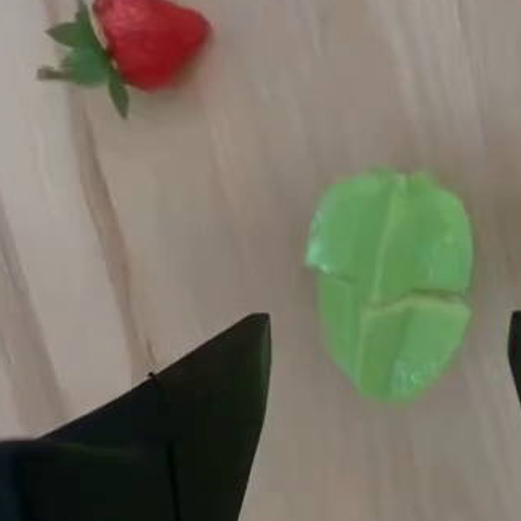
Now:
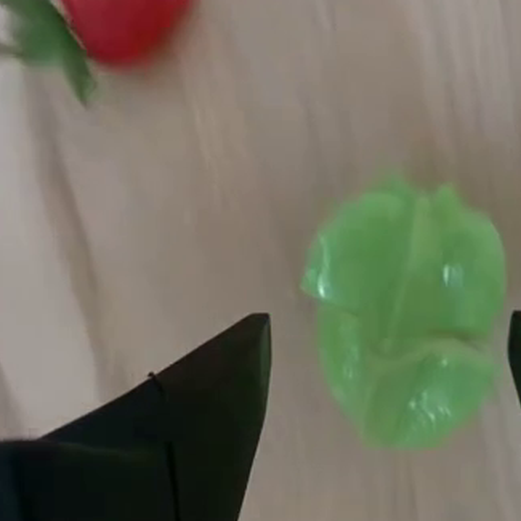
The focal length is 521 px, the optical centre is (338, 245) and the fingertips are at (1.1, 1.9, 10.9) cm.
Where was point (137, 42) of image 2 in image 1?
[163, 69]
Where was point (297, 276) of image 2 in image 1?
[298, 256]
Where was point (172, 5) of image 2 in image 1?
[192, 37]
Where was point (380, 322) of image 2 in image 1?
[368, 282]
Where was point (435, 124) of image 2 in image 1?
[411, 122]
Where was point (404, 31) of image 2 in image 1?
[382, 46]
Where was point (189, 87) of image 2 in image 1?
[206, 102]
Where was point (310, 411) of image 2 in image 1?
[311, 372]
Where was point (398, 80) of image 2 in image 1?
[378, 87]
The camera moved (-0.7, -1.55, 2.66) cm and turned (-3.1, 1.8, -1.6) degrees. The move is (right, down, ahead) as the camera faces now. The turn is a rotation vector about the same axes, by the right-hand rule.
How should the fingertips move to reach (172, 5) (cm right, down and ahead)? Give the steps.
In image 1: (192, 37)
Lens distortion: small
Corrected for the turn = (192, 37) rotated by (3.1, -1.8, 1.6) degrees = (177, -3)
Shift in y = -3 − 5 = -8 px, too small to triangulate
Depth ≈ 14.3 cm
Right of the camera = (x − centre x) × depth / focal length = (172 − 338) × 14.3 / 521 = -4.6 cm
Down from the camera = (y − centre y) × depth / focal length = (5 − 245) × 14.3 / 521 = -6.6 cm
Offset = (right, down, depth) − fingertips = (-4.6, -6.6, 14.3) − (1.1, 1.9, 10.9) = (-5.7, -8.5, 3.4) cm
Between the fingers? no
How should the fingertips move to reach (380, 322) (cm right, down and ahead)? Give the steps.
In image 1: (368, 282)
Lens distortion: small
Corrected for the turn = (368, 282) rotated by (3.1, -1.8, 1.6) degrees = (351, 254)
Shift in y = 254 − 322 = -68 px
Pixels from centre = 254 − 245 = 9 px
Depth = (focal length × move down − pixels from centre × move ahead) / shift = (521 × (-1.55) − 9 × 2.66) / (-68) = (-807.55 − 23.94) / (-68) = -831.49 / (-68) = 12.2 cm
Right of the camera = (x − centre x) × depth / focal length = (380 − 338) × 12.2 / 521 = 1.0 cm
Down from the camera = (y − centre y) × depth / focal length = (322 − 245) × 12.2 / 521 = 1.8 cm
Offset = (right, down, depth) − fingertips = (1.0, 1.8, 12.2) − (1.1, 1.9, 10.9) = (-0.1, -0.1, 1.3) cm
Between the fingers? maybe
